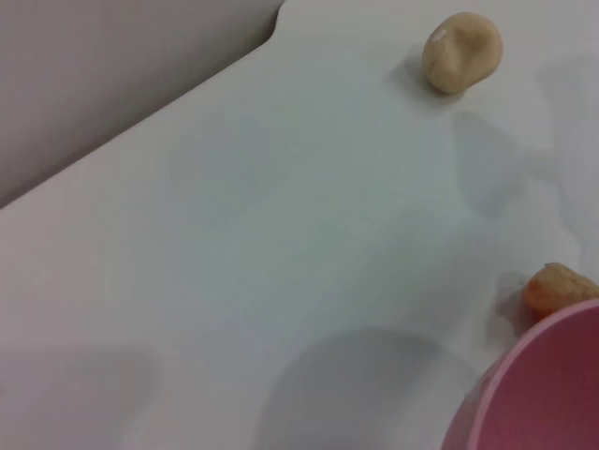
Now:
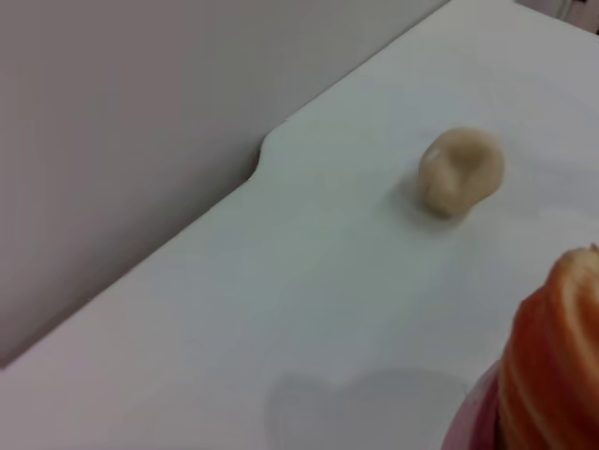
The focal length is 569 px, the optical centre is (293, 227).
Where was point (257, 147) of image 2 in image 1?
[274, 13]
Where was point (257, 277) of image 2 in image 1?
[275, 132]
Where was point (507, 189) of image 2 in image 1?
[500, 77]
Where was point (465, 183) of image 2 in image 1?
[467, 63]
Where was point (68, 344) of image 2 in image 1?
[108, 170]
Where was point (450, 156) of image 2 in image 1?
[456, 37]
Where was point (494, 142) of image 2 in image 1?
[497, 28]
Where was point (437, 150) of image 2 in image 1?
[445, 30]
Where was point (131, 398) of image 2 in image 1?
[167, 219]
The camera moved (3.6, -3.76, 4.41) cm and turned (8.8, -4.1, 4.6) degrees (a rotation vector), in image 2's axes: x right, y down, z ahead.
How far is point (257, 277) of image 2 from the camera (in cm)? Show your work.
Same point in image 1: (275, 132)
Lens distortion: small
Corrected for the turn = (275, 132) rotated by (-8.8, 4.1, -4.6) degrees = (312, 220)
Shift in y = 220 - 277 = -57 px
Pixels from centre = 220 - 227 = -7 px
Depth = (focal length * move down - pixels from centre * move ahead) / shift = (569 * (-3.76) - (-7) * 4.41) / (-57) = (-2139.44 - (-30.87)) / (-57) = -2108.57 / (-57) = 37.0 cm
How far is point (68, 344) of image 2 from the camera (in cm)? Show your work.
Same point in image 1: (108, 170)
Lens distortion: small
Corrected for the turn = (108, 170) rotated by (-8.8, 4.1, -4.6) degrees = (152, 271)
Shift in x = 152 - 68 = 84 px
Pixels from centre = 152 - 293 = -141 px
Depth = (focal length * move right - pixels from centre * move ahead) / shift = (569 * 3.6 - (-141) * 4.41) / 84 = (2048.4 - (-621.81)) / 84 = 2670.21 / 84 = 31.8 cm
